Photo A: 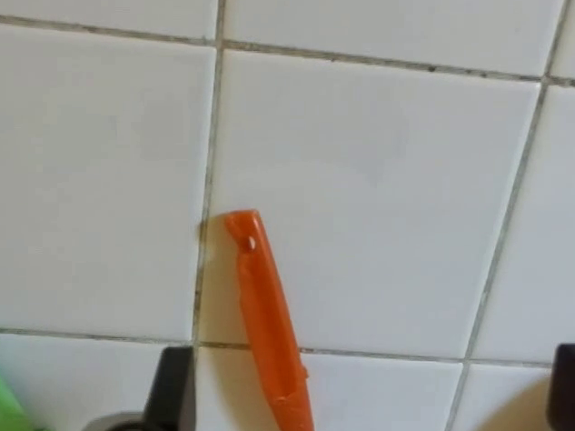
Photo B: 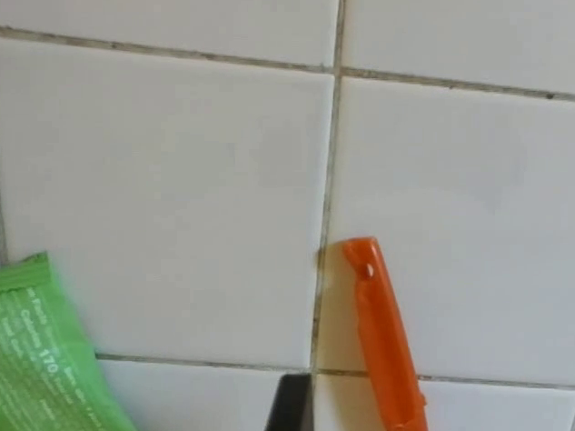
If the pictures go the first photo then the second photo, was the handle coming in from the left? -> Yes
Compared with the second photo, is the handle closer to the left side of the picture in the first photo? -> Yes
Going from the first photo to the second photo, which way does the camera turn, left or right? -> Left
